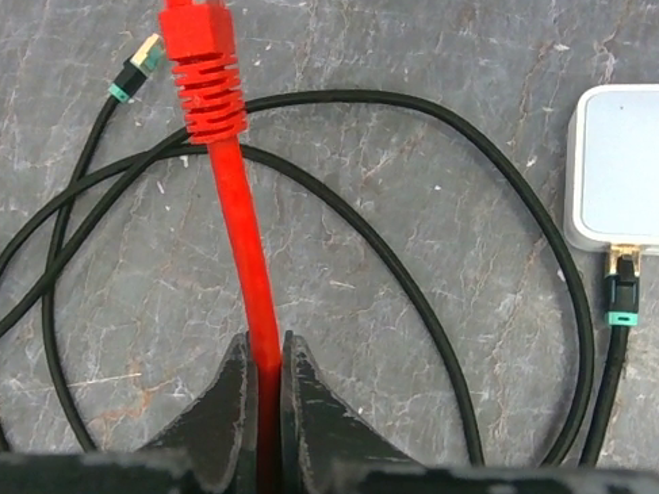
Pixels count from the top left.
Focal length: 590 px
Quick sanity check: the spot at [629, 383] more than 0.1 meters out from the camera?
yep
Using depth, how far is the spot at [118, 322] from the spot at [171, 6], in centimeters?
25 centimeters
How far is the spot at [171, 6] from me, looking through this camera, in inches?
4 inches
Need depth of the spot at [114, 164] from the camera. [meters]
0.32 meters
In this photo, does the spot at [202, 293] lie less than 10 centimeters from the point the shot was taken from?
nope
